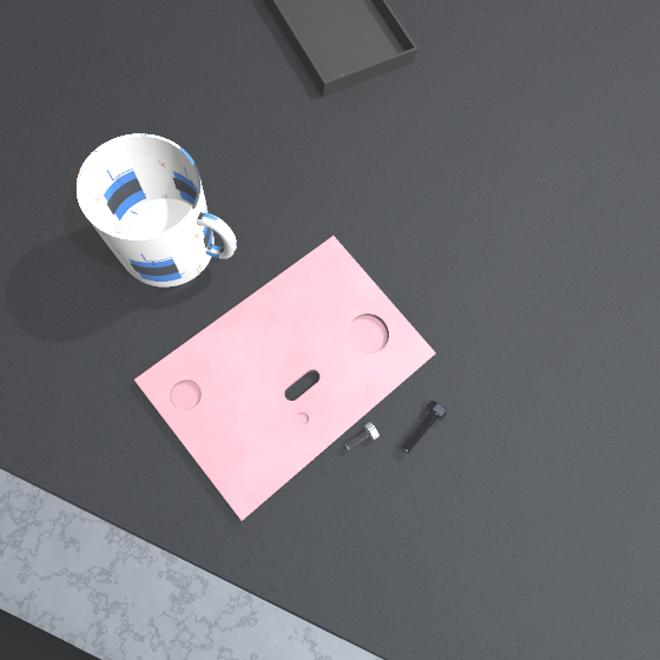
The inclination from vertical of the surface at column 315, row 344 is 90°.
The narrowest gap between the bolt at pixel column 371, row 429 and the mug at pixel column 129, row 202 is 18.1 centimeters.
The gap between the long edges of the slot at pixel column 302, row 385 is 1.3 centimeters.
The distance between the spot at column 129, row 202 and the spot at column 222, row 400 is 19.1 centimeters.
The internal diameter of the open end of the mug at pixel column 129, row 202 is 8.2 centimeters.
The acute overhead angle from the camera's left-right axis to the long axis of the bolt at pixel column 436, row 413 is 48°.
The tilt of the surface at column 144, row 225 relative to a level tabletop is 0°.
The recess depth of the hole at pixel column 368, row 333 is 0.7 centimeters.
